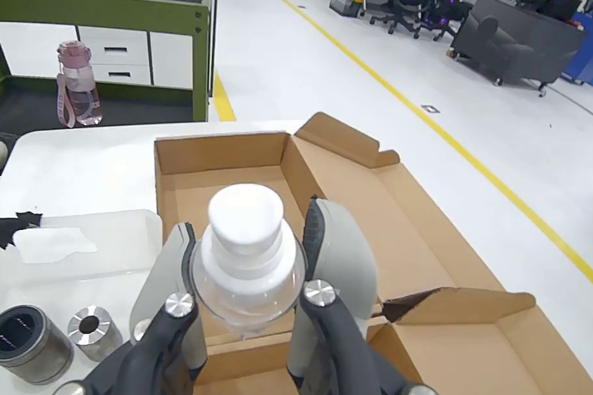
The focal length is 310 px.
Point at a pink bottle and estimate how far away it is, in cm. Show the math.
Pixel: (74, 86)
Opposite edges: (57, 86), (95, 81)
Size in pixels = sqrt((95 - 57)^2 + (86 - 81)^2) = 38 px
Physical size ≈ 10.4 cm
Distance = focal length * physical size / size in pixels = 310 * 10.4 / 38 = 84.8 cm
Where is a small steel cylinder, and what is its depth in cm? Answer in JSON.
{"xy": [93, 332], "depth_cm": 28.3}
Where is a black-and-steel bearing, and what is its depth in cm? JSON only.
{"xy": [26, 345], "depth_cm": 25.1}
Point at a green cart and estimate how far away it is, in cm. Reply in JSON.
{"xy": [39, 6], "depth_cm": 53.9}
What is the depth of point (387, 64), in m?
2.864
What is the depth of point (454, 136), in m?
2.048
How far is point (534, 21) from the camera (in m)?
2.545
